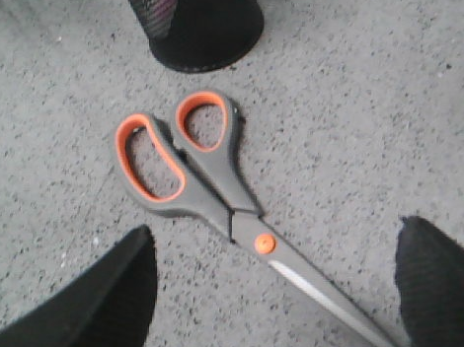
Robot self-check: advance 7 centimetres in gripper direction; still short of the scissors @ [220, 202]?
yes
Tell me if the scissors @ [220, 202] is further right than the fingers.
no
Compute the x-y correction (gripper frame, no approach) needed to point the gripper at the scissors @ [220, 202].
3.0 centimetres left, then 5.7 centimetres down
